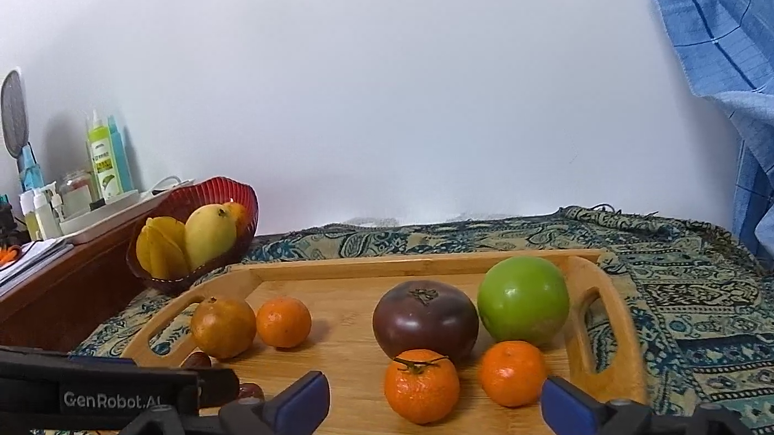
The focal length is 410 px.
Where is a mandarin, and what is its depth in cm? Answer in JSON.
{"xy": [421, 385], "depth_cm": 20.2}
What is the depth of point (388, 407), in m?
0.229
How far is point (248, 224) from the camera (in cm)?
52.2
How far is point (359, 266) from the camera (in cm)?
38.8
